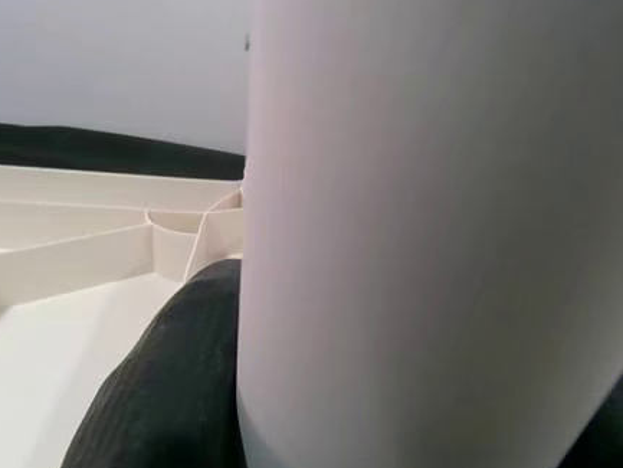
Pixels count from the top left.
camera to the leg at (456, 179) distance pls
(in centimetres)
5 cm
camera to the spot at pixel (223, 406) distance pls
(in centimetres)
6 cm
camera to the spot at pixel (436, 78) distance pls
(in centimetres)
5 cm
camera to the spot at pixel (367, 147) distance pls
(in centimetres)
5 cm
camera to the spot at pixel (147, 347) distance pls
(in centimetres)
6 cm
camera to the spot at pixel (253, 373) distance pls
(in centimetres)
6 cm
